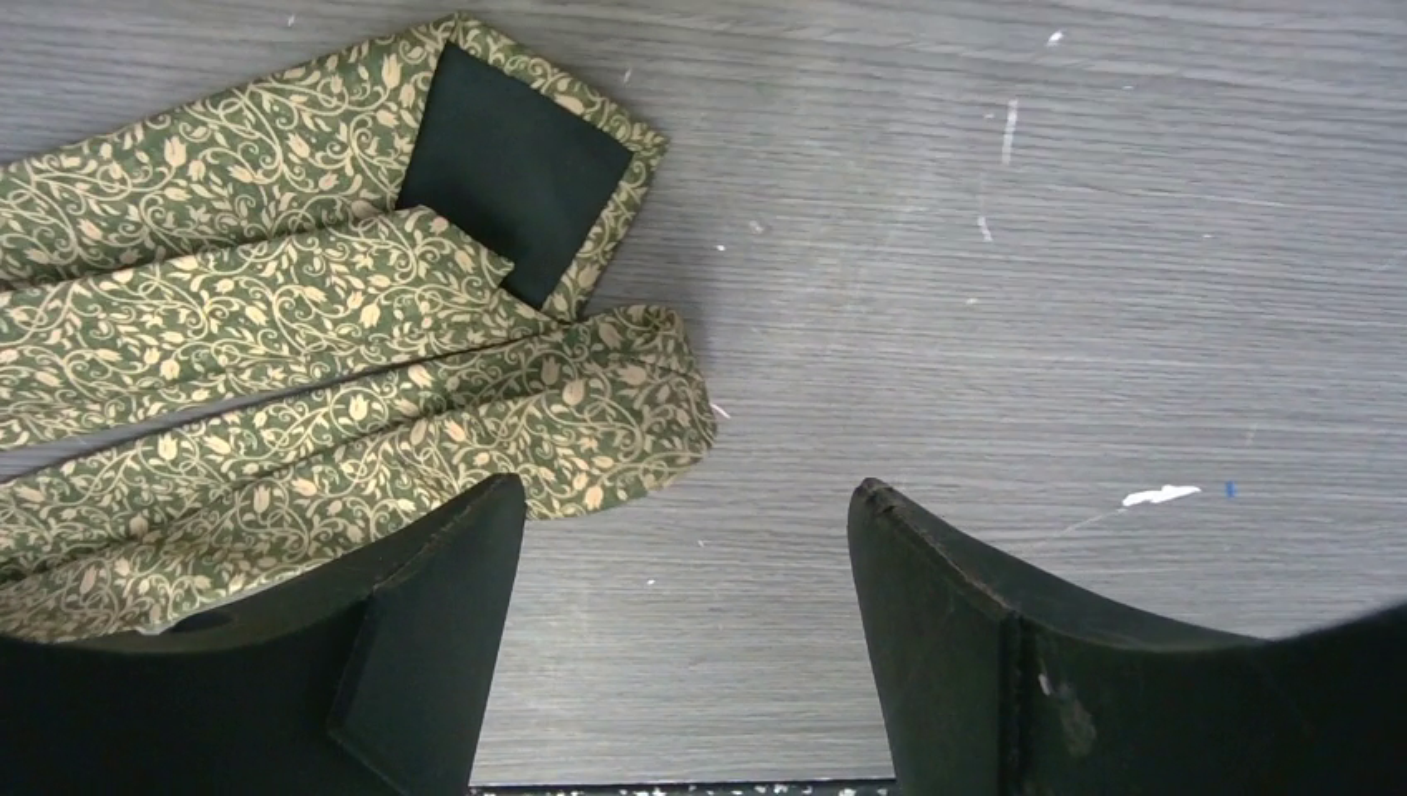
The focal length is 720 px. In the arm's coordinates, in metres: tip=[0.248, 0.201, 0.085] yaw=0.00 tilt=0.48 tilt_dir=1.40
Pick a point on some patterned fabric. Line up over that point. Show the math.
Patterned fabric: pixel (218, 269)
Spot straight below the gripper: (670, 429)
Gap right in the picture ≈ -0.114 m
Gap up in the picture ≈ 0.036 m
Picture right, in the arm's axes = (cos(yaw), sin(yaw)) = (cos(0.00), sin(0.00)) = (1.000, 0.000)
Picture up, in the arm's axes = (-sin(yaw), cos(yaw)) = (0.000, 1.000)
Move = gap right × picture right + gap up × picture up = -0.114 × (1.000, 0.000) + 0.036 × (0.000, 1.000) = (-0.114, 0.036) m
Goal = tip + move = (0.248, 0.201) + (-0.114, 0.036) = (0.134, 0.237) m
Length of the move = √((-0.114)² + 0.036²) = 0.120 m
Already lined up (within 0.02 m)? 0.120 ≥ 0.02, so no
